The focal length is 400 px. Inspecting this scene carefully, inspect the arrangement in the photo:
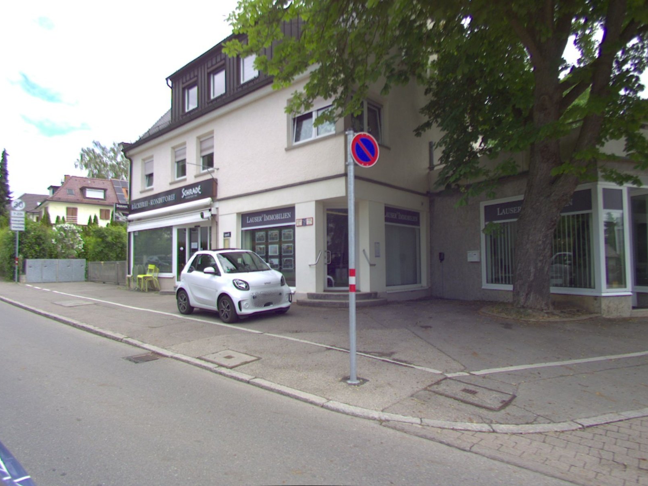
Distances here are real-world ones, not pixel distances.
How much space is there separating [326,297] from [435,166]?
241 inches

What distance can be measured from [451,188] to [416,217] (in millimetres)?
2551

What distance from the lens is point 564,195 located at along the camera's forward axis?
8.35 meters

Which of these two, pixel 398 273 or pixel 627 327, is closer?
pixel 627 327

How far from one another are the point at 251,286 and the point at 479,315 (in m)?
5.05

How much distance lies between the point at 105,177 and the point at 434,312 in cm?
6825

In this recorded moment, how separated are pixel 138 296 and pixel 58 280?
31.6 feet

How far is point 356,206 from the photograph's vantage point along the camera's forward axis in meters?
11.7

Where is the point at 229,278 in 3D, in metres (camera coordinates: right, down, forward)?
(-2.01, 0.73, 8.51)

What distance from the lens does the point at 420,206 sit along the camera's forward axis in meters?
13.1

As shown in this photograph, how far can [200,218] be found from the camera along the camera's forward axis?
1356 centimetres

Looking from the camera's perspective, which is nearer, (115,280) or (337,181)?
(337,181)

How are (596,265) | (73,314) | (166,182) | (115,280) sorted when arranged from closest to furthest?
1. (596,265)
2. (73,314)
3. (166,182)
4. (115,280)

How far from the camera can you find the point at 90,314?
1048cm

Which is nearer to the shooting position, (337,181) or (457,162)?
(457,162)

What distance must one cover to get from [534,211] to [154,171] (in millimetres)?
14546

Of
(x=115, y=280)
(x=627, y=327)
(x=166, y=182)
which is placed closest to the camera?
(x=627, y=327)

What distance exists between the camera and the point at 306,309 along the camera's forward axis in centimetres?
1028

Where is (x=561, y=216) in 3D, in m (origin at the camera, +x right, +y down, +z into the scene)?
(5.03, -0.55, 8.73)

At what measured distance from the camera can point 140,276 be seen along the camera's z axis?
1601 cm

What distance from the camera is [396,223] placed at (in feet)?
40.3

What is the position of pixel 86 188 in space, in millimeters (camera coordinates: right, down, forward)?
(-32532, -7227, 54074)

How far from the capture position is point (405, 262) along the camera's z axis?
1386cm
